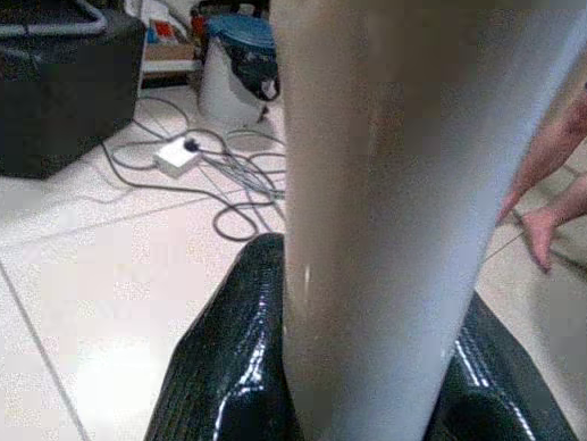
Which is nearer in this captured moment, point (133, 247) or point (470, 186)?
point (470, 186)

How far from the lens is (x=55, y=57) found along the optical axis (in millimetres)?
862

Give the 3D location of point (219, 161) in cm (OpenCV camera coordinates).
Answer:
(-20.0, -15.8, 125.2)

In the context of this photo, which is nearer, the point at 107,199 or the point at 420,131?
the point at 420,131

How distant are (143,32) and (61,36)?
0.809ft

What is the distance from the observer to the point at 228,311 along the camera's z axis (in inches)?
2.58

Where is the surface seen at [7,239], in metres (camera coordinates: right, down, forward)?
(-0.536, 0.035, 0.869)

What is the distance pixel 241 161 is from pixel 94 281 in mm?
547

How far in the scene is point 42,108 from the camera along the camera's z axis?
0.890 meters

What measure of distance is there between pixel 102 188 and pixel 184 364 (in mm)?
1064

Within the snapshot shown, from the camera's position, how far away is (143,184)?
1092 mm

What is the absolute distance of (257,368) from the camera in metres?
0.058

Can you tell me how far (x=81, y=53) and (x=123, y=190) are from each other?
11.81 inches

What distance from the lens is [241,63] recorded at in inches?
48.90

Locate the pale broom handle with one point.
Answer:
(385, 165)

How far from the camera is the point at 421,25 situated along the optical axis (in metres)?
0.044

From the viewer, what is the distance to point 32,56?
83.0 cm

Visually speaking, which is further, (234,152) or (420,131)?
(234,152)
